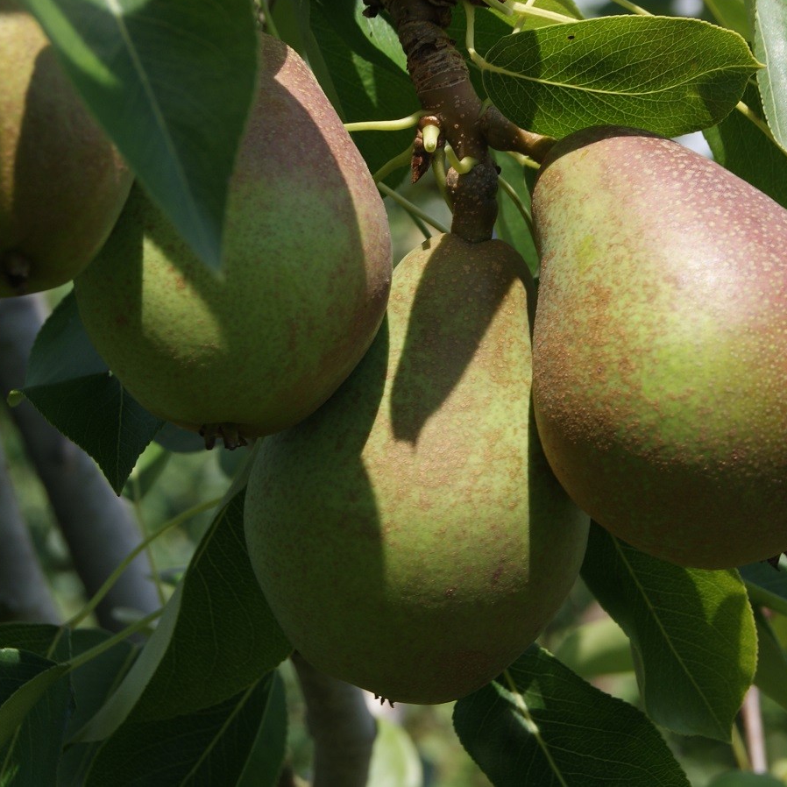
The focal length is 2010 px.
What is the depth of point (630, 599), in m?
0.459
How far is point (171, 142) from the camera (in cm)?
31.5
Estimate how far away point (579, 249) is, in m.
0.400
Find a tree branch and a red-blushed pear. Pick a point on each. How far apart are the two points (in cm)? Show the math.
Tree branch: at (70, 475), depth ≈ 62.2 cm
Red-blushed pear: at (420, 495), depth ≈ 38.8 cm
Gap in the image plane ≈ 12.3 cm
Depth gap = 62.2 − 38.8 = 23.4 cm
Total distance = √(gap in the image plane² + depth gap²) = √(12.3² + 23.4²) = 26.4 cm
